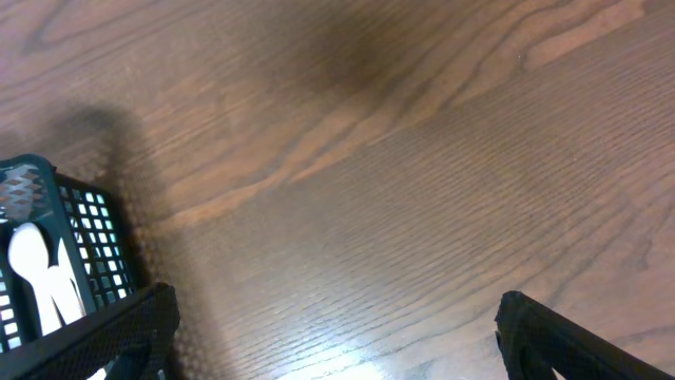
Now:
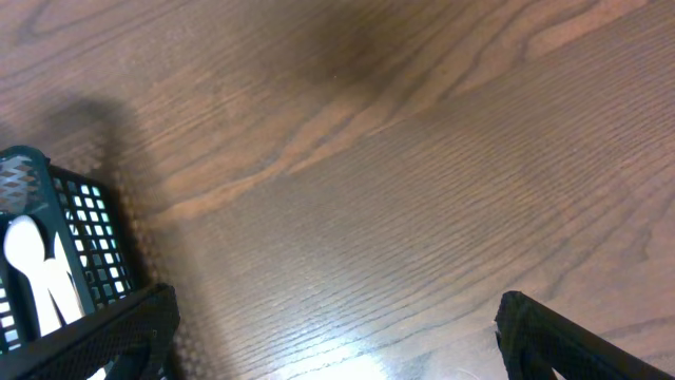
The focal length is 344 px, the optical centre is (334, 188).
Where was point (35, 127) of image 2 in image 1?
[41, 135]
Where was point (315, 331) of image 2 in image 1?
[317, 339]
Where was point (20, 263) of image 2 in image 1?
[24, 270]
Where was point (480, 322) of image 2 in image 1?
[482, 331]
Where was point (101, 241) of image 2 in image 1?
[105, 248]
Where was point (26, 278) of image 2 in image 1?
[30, 285]
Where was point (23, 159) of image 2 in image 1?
[30, 168]
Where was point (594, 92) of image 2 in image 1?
[593, 102]
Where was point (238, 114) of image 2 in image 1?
[241, 123]
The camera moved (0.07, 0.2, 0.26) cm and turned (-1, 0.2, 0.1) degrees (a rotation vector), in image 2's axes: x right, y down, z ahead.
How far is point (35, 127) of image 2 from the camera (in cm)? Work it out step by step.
In image 1: (41, 135)
Lens distortion: small
With the camera's turn undone = (41, 135) rotated by (1, -0.2, -0.1) degrees = (38, 129)
Shift in x = 38 - 35 = 3 px, too small to triangulate
Depth ≈ 33.3 cm
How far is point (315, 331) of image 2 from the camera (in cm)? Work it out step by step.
In image 1: (317, 339)
Lens distortion: small
With the camera's turn undone = (317, 339) rotated by (1, -0.2, -0.1) degrees = (316, 332)
Shift in x = 316 - 315 = 1 px, too small to triangulate
Depth ≈ 28.9 cm
